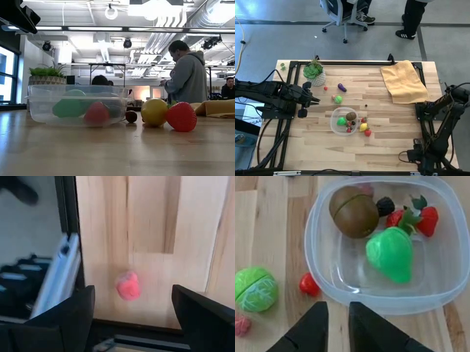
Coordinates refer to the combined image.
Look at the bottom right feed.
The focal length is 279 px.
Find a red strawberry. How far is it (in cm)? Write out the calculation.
Location: (426, 220)
Edge pixels: (423, 233), (433, 207)
Size in pixels = √((433 - 423)² + (233 - 207)²) = 28 px
Actual size ≈ 3.5 cm
Depth = focal length × actual size / size in pixels = 279 × 3.5 / 28 = 34.9 cm
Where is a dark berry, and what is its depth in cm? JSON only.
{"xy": [385, 205], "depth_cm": 34.7}
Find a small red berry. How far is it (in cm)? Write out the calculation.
Location: (309, 285)
Edge pixels: (302, 276), (315, 296)
Size in pixels = √((315 - 302)² + (296 - 276)²) = 24 px
Actual size ≈ 2.7 cm
Depth = focal length × actual size / size in pixels = 279 × 2.7 / 24 = 31.4 cm
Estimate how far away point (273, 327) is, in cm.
30.6
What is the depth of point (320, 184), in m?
0.39
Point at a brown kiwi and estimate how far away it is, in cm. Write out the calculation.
Location: (353, 212)
Edge pixels: (333, 222), (374, 202)
Size in pixels = √((374 - 333)² + (222 - 202)²) = 46 px
Actual size ≈ 5.4 cm
Depth = focal length × actual size / size in pixels = 279 × 5.4 / 46 = 32.8 cm
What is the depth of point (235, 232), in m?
0.36
